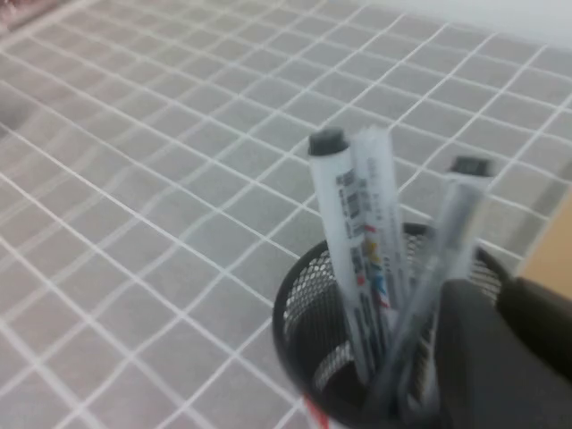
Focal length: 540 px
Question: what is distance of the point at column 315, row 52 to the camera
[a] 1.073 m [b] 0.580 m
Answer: [b] 0.580 m

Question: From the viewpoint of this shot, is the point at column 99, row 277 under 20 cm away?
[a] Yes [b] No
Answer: [b] No

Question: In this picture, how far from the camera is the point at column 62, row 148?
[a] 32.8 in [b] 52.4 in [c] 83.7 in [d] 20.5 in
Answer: [d] 20.5 in

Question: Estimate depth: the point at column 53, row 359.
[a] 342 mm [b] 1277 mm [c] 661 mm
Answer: [a] 342 mm

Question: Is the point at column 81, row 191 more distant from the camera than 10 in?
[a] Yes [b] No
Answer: [a] Yes

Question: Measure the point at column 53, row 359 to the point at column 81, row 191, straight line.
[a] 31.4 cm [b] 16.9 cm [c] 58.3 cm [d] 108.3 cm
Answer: [b] 16.9 cm

